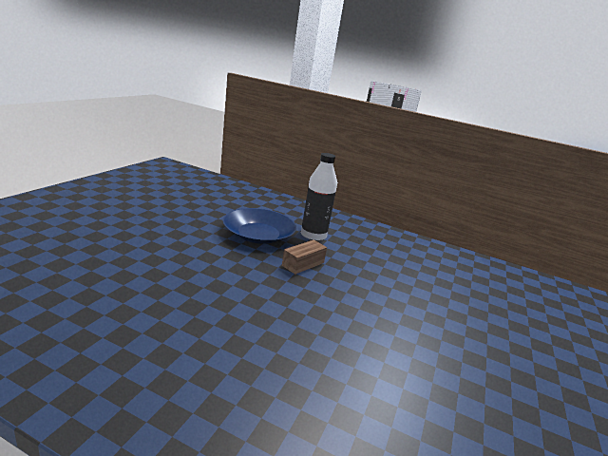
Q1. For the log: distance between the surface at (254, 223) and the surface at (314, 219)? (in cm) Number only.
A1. 14

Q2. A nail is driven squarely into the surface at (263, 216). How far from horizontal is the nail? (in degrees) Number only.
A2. 54

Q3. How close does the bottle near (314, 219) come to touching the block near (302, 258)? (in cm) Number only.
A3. 7

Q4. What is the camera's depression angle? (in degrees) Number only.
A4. 25

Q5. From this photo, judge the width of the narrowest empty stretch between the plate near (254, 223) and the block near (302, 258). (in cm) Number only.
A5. 5

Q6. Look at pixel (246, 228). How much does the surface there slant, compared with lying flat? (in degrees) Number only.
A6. 2

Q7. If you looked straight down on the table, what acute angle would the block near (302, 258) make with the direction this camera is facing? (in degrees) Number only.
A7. 40

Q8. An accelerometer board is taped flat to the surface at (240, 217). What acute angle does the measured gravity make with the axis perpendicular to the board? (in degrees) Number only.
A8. 36

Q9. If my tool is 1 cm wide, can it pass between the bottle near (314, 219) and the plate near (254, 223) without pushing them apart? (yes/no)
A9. yes

